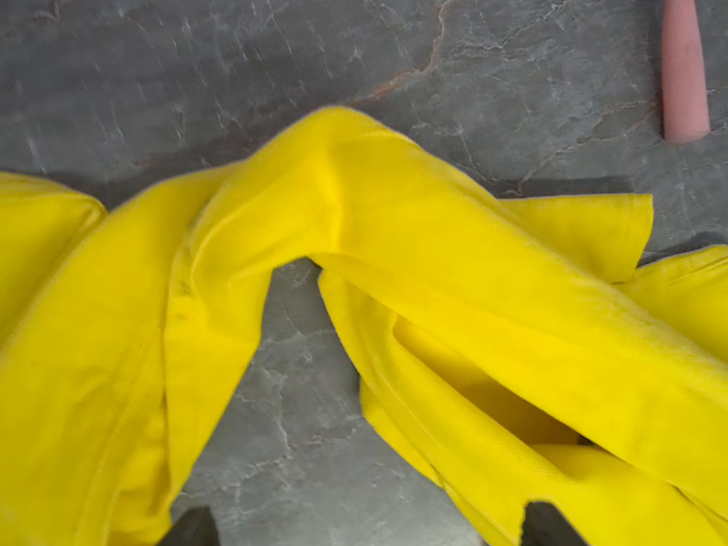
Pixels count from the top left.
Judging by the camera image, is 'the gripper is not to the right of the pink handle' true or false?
true
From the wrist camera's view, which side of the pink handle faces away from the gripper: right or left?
right
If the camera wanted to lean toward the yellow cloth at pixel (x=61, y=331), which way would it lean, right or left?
left
